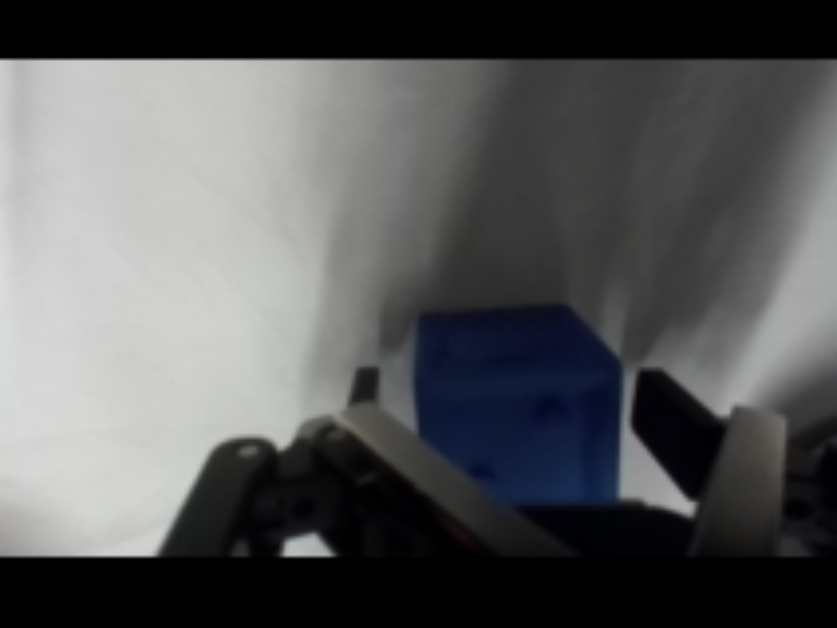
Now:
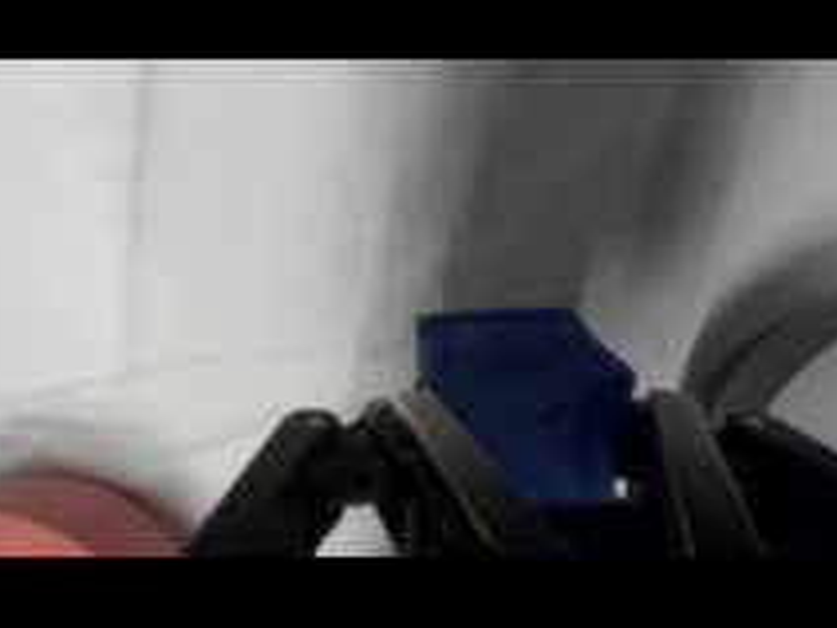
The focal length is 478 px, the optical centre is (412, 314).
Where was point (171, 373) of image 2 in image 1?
[70, 449]
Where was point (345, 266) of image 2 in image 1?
[288, 328]
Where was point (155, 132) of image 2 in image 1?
[31, 145]
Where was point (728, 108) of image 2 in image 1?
[800, 145]
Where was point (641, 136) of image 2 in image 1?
[682, 177]
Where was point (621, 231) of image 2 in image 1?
[647, 297]
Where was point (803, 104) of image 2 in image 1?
out of view
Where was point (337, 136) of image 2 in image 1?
[276, 160]
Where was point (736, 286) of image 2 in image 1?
[787, 371]
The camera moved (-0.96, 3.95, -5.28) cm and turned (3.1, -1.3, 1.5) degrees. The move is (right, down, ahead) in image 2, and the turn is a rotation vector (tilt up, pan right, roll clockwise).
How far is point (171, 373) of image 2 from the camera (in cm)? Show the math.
In image 1: (70, 449)
Lens distortion: small
Corrected for the turn = (70, 449) rotated by (-3.1, 1.3, -1.5) degrees = (84, 484)
Disparity in y = 484 - 373 = 111 px
Pixels from centre = 484 - 314 = 170 px
Depth = (focal length * move down - pixels from centre * move ahead) / disparity = (478 * 3.95 - 170 * (-5.28)) / 111 = (1888.1 - (-897.6)) / 111 = 2785.7 / 111 = 25.1 cm
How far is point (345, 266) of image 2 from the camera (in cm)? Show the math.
In image 1: (288, 328)
Lens distortion: small
Corrected for the turn = (288, 328) rotated by (-3.1, 1.3, -1.5) degrees = (300, 357)
Disparity in y = 357 - 266 = 91 px
Pixels from centre = 357 - 314 = 43 px
Depth = (focal length * move down - pixels from centre * move ahead) / disparity = (478 * 3.95 - 43 * (-5.28)) / 91 = (1888.1 - (-227.04)) / 91 = 2115.14 / 91 = 23.2 cm
